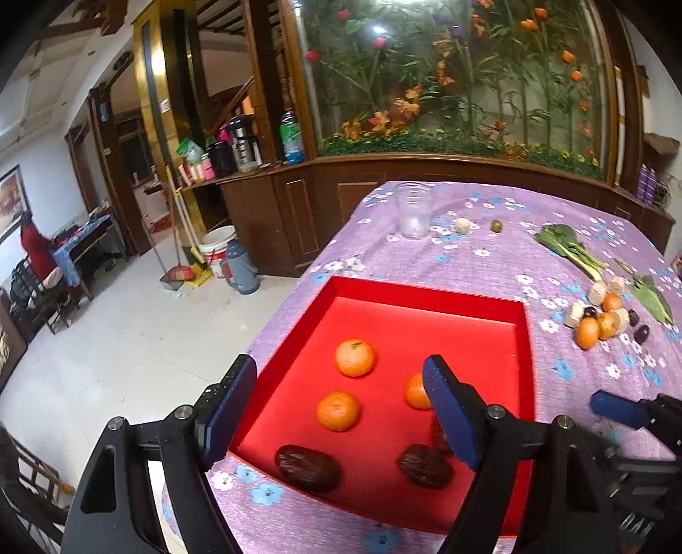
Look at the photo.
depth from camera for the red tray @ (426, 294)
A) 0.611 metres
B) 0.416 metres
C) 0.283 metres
C)
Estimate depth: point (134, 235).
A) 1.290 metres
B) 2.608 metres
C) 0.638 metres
B)
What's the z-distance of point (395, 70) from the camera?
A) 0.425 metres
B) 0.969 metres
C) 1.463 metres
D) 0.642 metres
B)
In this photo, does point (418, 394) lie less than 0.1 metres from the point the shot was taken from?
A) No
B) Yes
A)
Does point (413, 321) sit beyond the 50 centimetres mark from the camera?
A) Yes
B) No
B)
